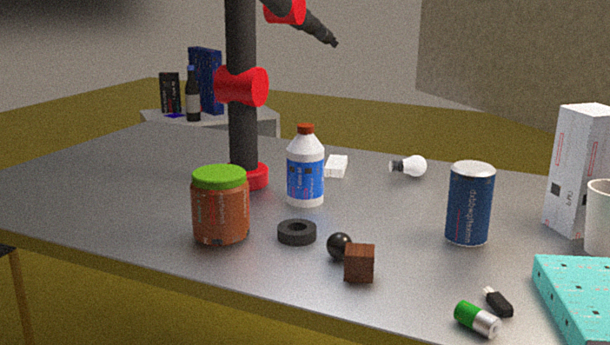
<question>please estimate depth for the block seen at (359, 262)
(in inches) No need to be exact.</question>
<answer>30</answer>
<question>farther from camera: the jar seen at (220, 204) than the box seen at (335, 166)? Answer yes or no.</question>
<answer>No.</answer>
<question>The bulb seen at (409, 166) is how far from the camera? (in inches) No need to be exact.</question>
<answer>45</answer>
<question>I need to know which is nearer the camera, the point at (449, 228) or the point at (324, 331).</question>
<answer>point at (324, 331)</answer>
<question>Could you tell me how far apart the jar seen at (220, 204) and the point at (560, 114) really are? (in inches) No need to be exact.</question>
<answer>22</answer>
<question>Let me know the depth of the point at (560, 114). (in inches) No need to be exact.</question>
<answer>35</answer>
